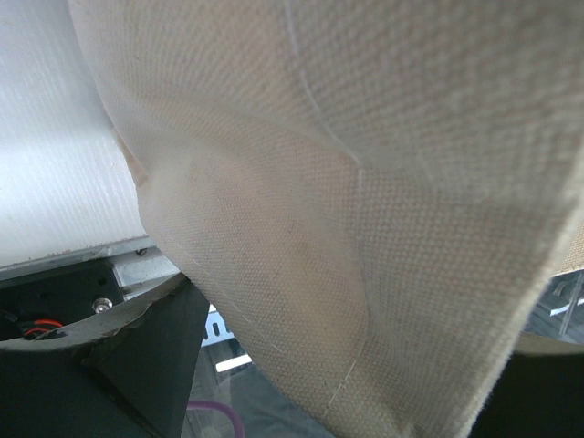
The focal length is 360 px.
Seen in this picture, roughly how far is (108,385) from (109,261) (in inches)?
9.36

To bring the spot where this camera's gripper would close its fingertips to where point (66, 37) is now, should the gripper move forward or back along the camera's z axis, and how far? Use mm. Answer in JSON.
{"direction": "forward", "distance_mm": 56}

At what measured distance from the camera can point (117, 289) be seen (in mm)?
283

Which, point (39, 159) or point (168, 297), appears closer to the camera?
point (168, 297)

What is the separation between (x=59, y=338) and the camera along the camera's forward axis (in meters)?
0.067

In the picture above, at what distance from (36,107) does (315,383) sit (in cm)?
23.4

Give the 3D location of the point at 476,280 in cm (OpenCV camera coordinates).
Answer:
(2.8, 0.9, 5.4)

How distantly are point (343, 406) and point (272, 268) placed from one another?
37 millimetres

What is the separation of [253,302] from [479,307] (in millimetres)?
59

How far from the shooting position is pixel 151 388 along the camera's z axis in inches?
3.30

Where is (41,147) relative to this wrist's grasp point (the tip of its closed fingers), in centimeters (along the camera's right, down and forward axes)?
(-16.0, -6.6, 7.5)

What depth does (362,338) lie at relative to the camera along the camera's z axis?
0.081 m

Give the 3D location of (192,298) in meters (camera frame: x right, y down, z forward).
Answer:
(-0.032, 0.025, 0.116)

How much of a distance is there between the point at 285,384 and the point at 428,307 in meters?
0.046

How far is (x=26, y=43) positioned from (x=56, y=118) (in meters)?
0.042

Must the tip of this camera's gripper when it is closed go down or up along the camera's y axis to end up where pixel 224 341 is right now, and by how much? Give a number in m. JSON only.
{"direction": "down", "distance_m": 0.095}

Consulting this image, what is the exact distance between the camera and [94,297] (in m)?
0.278

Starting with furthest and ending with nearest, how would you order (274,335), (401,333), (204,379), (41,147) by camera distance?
(204,379) → (41,147) → (274,335) → (401,333)

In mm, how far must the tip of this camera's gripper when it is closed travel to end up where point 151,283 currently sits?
189

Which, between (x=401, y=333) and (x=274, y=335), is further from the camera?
(x=274, y=335)

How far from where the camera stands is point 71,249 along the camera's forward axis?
0.258 meters

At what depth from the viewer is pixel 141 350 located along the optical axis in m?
0.078

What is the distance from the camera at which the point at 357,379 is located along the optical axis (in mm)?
81

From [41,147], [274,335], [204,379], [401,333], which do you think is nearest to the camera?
[401,333]

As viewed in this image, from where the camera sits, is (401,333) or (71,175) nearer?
(401,333)

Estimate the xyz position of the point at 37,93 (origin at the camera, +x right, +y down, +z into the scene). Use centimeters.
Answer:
(-15.3, -7.8, 21.2)

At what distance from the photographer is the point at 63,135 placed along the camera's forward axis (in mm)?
226
